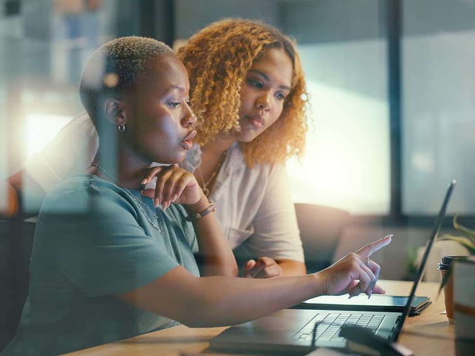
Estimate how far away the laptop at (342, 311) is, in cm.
82.7
